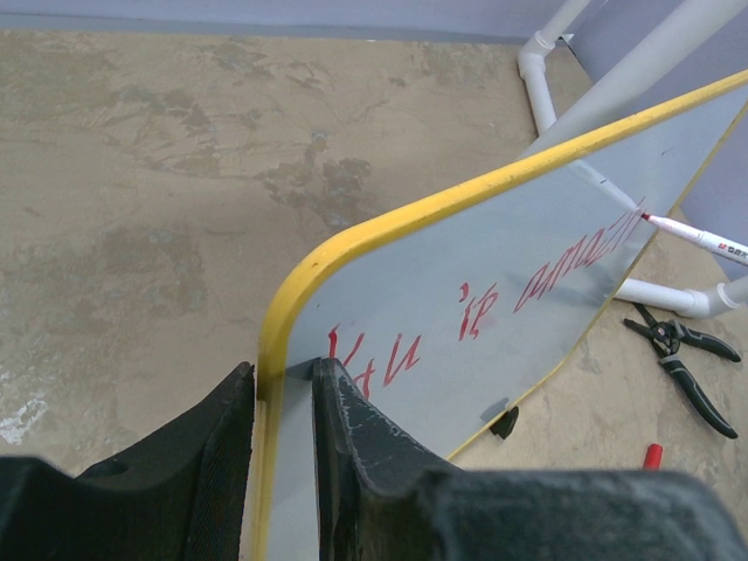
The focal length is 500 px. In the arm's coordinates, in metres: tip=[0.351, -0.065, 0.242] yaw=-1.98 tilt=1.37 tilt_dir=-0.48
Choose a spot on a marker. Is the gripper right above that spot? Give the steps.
Marker: at (720, 246)
Spot straight below the gripper: (290, 367)
Error right in the picture ≈ 0.261 m
Error up in the picture ≈ 0.111 m
Picture right, in the arm's axes = (cos(yaw), sin(yaw)) = (cos(-1.98), sin(-1.98)) = (-0.398, -0.917)
Picture up, in the arm's axes = (-sin(yaw), cos(yaw)) = (0.917, -0.398)
Move = error right · picture right + error up · picture up = 0.261 · (-0.398, -0.917) + 0.111 · (0.917, -0.398) = (-0.002, -0.284) m
Target = tip + move = (0.351, -0.065) + (-0.002, -0.284) = (0.349, -0.349) m
Length of the move = √((-0.002)² + (-0.284)²) = 0.284 m
Lined up (within 0.02 m)? 0.284 ≥ 0.02, so no
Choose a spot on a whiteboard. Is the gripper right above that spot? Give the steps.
Whiteboard: at (452, 295)
Spot straight below the gripper: (290, 367)
Error right in the picture ≈ 0.063 m
Error up in the picture ≈ 0.037 m
Picture right, in the arm's axes = (cos(yaw), sin(yaw)) = (cos(-1.98), sin(-1.98)) = (-0.398, -0.917)
Picture up, in the arm's axes = (-sin(yaw), cos(yaw)) = (0.917, -0.398)
Move = error right · picture right + error up · picture up = 0.063 · (-0.398, -0.917) + 0.037 · (0.917, -0.398) = (0.009, -0.072) m
Target = tip + move = (0.351, -0.065) + (0.009, -0.072) = (0.360, -0.137) m
Length of the move = √(0.009² + (-0.072)²) = 0.073 m
Lined up (within 0.02 m)? 0.073 ≥ 0.02, so no
